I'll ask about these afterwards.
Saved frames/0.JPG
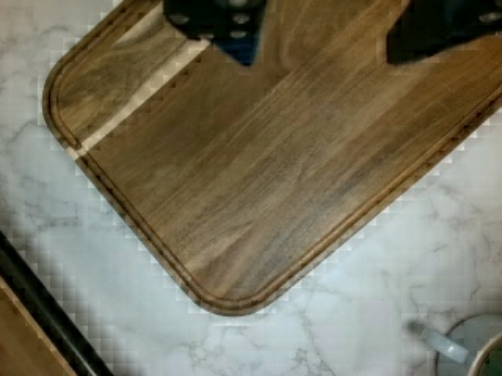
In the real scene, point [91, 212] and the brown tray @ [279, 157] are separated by nineteen centimetres, point to point.
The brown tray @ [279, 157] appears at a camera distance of forty-five centimetres.
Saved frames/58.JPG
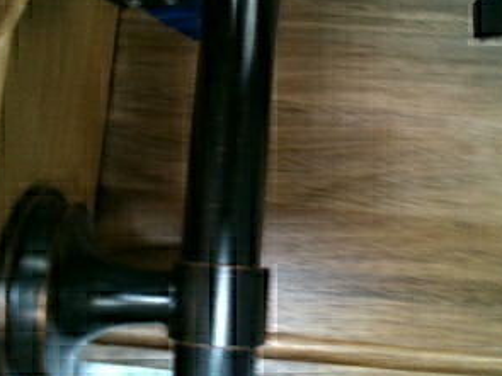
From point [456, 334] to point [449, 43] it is twelve centimetres.
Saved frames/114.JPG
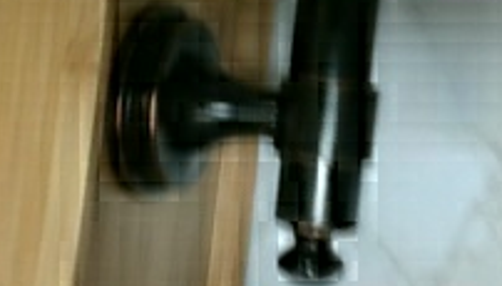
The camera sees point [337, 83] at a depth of eighteen centimetres.
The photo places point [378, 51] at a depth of twenty-seven centimetres.
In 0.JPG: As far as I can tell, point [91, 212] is forty-seven centimetres from the camera.
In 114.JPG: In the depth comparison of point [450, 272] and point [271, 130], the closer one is point [271, 130].
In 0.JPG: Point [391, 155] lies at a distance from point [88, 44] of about thirty-one centimetres.
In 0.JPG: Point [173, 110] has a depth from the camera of forty-six centimetres.
